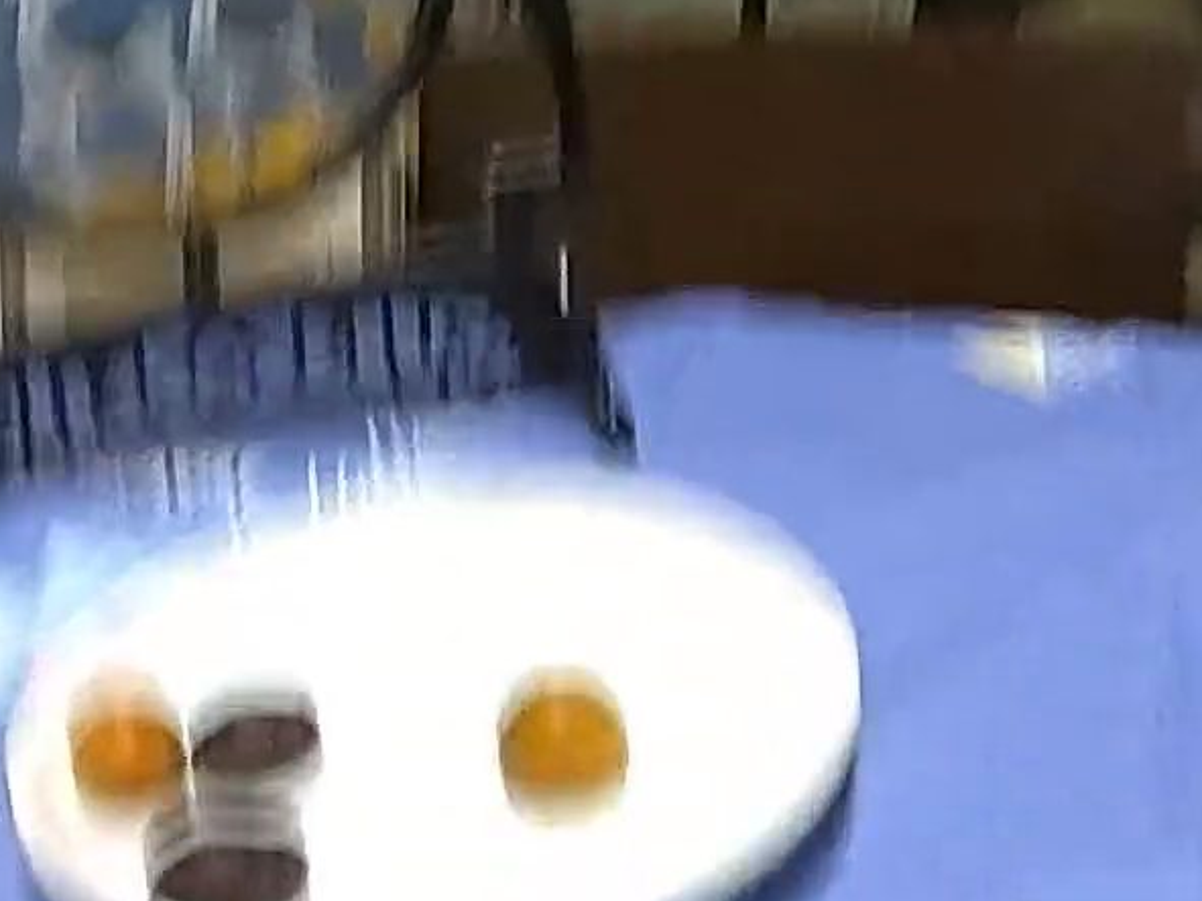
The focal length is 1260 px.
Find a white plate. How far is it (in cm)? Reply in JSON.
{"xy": [405, 615], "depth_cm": 45.8}
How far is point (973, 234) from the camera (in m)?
1.122
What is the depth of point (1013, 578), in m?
0.425
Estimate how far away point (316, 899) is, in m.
0.334
